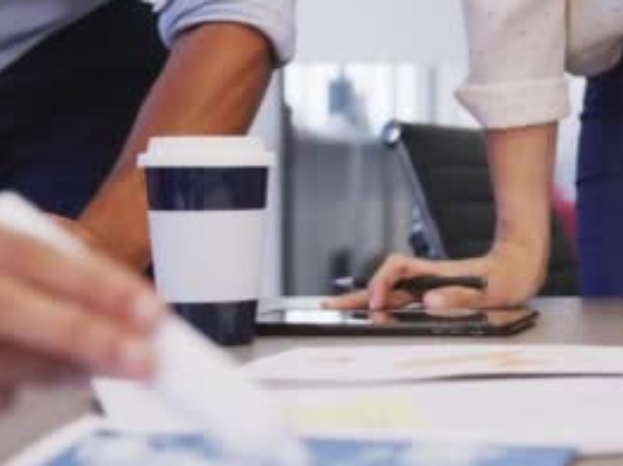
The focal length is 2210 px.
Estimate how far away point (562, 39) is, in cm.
196.6
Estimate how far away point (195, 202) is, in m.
1.419
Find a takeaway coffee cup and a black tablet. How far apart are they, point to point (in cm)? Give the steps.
Takeaway coffee cup: at (209, 228), depth: about 142.8 cm
Black tablet: at (394, 322), depth: about 157.0 cm
Offset across the image: about 13.1 cm
Depth offset = 157.0 - 142.8 = 14.2 cm
Straight-line distance = sqrt(offset across the image^2 + depth offset^2) = sqrt(13.1^2 + 14.2^2) = 19.3 cm
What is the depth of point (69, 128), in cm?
193.6
